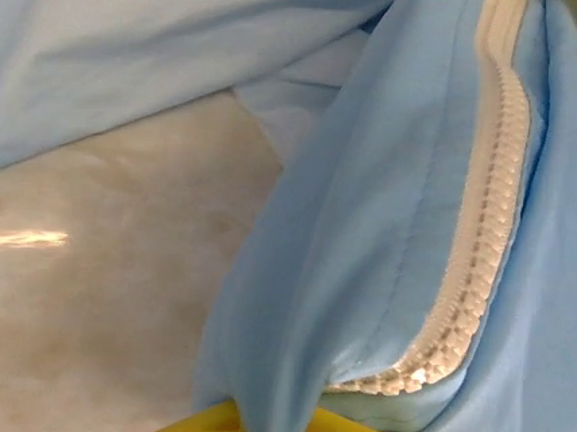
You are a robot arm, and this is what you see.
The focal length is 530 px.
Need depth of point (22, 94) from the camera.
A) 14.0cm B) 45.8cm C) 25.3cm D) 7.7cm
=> C)
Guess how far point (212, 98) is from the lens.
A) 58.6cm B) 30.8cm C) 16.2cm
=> B)
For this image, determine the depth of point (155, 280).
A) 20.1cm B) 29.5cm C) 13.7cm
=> B)
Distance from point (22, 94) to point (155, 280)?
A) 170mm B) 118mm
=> B)
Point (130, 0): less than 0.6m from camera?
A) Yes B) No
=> A)
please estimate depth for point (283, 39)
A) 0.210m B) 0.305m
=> B)
